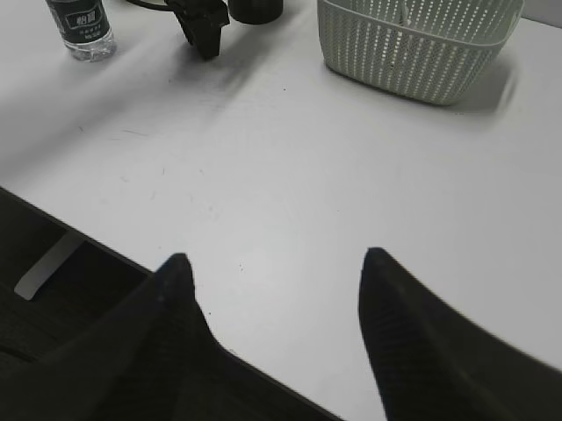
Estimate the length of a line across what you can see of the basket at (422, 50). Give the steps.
Physical span ≈ 18.5 cm
Opposite edges: (323, 52), (498, 52)
Span in pixels = 498 - 323 = 175 px
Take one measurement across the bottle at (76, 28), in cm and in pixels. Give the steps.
Physical span ≈ 5.6 cm
Opposite edges: (61, 35), (106, 17)
Span in pixels = √((106 - 61)² + (35 - 17)²) = 48 px
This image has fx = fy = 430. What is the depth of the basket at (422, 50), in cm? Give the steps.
Distance = focal length × physical span / span in pixels = 430 × 18.5 / 175 = 45.5 cm
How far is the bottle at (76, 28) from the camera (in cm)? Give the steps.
Distance = focal length × physical span / span in pixels = 430 × 5.6 / 48 = 50.2 cm
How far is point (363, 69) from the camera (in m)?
0.491
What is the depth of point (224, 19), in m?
0.504
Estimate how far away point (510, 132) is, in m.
0.465
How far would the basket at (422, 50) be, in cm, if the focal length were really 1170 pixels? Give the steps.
Distance = focal length × physical span / span in pixels = 1170 × 18.5 / 175 = 123.7 cm
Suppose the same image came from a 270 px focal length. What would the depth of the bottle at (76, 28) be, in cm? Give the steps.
Distance = focal length × physical span / span in pixels = 270 × 5.6 / 48 = 31.5 cm
